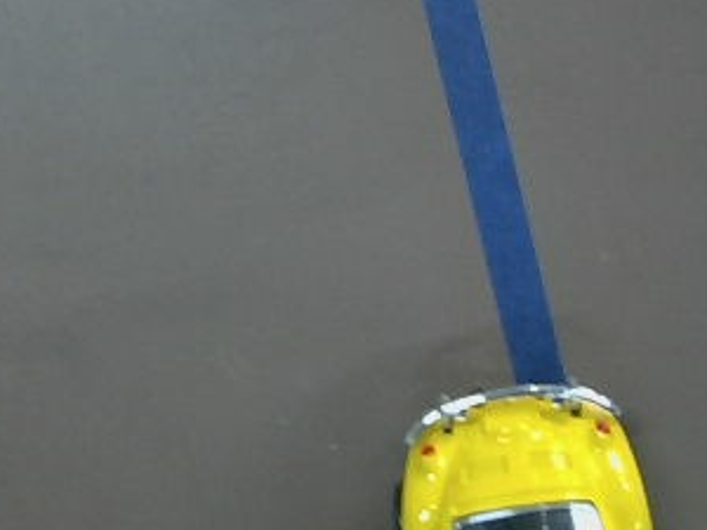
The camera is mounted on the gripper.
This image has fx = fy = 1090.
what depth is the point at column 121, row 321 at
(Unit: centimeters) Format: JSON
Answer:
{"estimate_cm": 22.9}
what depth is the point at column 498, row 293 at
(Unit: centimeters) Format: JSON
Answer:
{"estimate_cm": 21.8}
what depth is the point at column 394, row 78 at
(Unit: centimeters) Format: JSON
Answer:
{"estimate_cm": 21.8}
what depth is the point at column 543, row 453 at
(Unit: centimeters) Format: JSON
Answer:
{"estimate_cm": 19.5}
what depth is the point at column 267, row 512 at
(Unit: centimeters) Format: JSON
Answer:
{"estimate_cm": 22.7}
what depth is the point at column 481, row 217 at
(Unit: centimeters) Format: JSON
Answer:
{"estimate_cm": 21.7}
